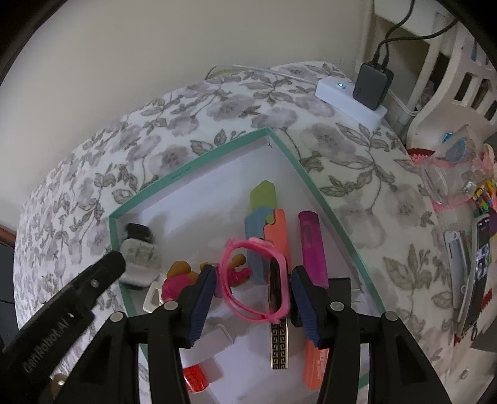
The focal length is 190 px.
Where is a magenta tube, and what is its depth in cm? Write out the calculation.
Position in the image: (312, 249)
Opposite edges: (301, 251), (324, 248)
Span in the image = √((324 - 301)² + (251 - 248)²) = 23 px
Actual span ≈ 2.0 cm
Distance = focal length × actual span / span in the image = 190 × 2.0 / 23 = 16.5 cm
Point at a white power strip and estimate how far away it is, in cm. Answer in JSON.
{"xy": [342, 96], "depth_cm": 22.2}
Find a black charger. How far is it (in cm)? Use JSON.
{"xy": [371, 85], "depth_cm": 17.0}
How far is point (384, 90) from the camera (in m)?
0.163
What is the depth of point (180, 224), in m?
0.210
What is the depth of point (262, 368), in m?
0.148
